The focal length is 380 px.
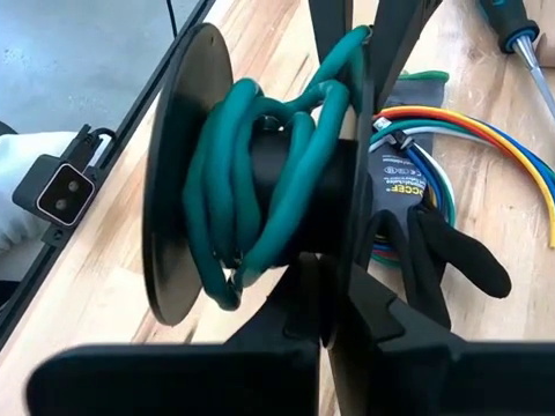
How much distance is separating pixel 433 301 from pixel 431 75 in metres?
0.204

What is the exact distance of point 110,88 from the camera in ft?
4.704

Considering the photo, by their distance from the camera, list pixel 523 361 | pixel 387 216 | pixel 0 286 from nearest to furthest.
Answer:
1. pixel 523 361
2. pixel 387 216
3. pixel 0 286

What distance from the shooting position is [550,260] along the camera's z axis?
273 millimetres

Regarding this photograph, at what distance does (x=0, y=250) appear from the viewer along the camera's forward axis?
401 millimetres

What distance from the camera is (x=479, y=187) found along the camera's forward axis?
0.303 meters

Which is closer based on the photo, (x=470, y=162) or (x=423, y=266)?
(x=423, y=266)

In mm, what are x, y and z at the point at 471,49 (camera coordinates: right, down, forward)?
(189, -155, 361)

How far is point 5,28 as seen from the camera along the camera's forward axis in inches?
65.91

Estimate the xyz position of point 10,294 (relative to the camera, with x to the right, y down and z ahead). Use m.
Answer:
(-0.382, 0.123, 0.536)

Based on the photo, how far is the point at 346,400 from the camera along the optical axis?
0.077m

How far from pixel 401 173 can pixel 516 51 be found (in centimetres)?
17.4

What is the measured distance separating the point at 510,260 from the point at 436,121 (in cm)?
12.5

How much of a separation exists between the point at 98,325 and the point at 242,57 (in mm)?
287

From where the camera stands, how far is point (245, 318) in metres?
0.282

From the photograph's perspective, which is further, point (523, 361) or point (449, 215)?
point (449, 215)

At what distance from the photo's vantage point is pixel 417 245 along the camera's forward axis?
252mm

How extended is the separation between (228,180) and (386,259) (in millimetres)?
215

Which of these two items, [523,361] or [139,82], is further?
[139,82]

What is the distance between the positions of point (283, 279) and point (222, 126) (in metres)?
0.040

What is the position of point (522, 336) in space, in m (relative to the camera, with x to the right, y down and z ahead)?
(0.169, 0.089, 0.256)

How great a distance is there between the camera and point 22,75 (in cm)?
153.1

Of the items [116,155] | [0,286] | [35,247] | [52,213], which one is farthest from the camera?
[0,286]
